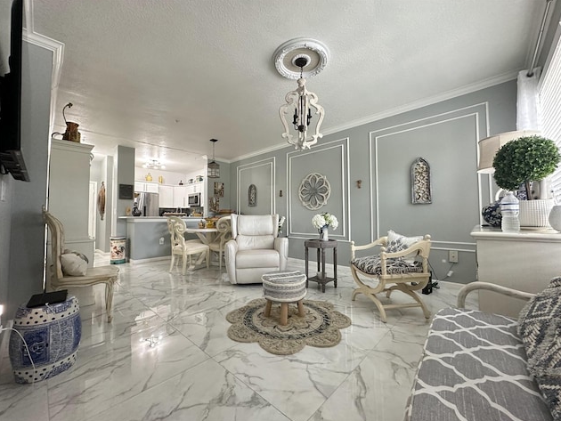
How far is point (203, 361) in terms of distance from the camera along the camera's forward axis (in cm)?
149

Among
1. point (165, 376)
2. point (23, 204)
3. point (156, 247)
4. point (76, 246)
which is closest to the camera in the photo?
point (165, 376)

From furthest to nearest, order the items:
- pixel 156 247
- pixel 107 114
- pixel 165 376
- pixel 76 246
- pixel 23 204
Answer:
pixel 156 247, pixel 107 114, pixel 76 246, pixel 23 204, pixel 165 376

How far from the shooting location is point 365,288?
7.67ft

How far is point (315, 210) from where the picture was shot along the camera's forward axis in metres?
4.58

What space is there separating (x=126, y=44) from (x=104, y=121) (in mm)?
2217

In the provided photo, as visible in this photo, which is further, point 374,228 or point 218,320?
point 374,228

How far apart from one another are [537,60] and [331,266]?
354 centimetres

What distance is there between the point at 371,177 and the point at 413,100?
1206 mm

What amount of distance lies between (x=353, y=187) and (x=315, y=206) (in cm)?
88

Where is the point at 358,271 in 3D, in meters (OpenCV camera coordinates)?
(0.83, 0.65, 2.44)

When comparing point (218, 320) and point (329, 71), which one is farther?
point (329, 71)

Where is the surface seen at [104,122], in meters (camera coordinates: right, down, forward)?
(-2.96, -1.48, 3.85)

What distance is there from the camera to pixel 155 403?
116 centimetres

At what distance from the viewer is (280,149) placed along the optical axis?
523 centimetres

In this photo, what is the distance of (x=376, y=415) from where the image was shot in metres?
1.09

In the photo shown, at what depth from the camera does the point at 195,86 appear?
9.36ft

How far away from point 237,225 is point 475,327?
2984mm

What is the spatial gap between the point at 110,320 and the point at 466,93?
4.70 metres

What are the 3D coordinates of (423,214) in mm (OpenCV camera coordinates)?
(2031, 52, 3241)

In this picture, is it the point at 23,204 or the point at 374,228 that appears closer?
the point at 23,204

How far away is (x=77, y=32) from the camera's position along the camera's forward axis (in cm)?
202

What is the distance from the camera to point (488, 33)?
204cm
